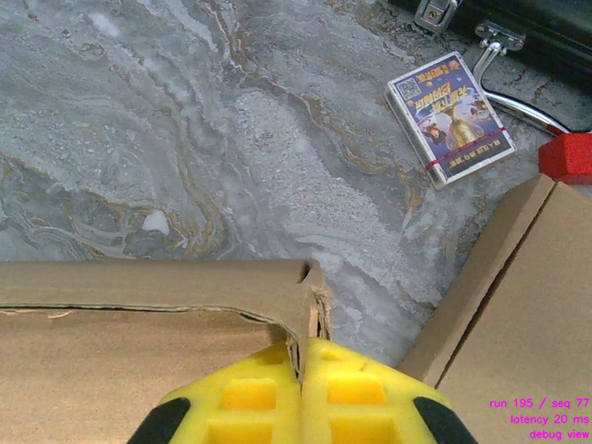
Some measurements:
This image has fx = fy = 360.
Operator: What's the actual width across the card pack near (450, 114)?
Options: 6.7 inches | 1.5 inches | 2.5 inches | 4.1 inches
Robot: 2.5 inches
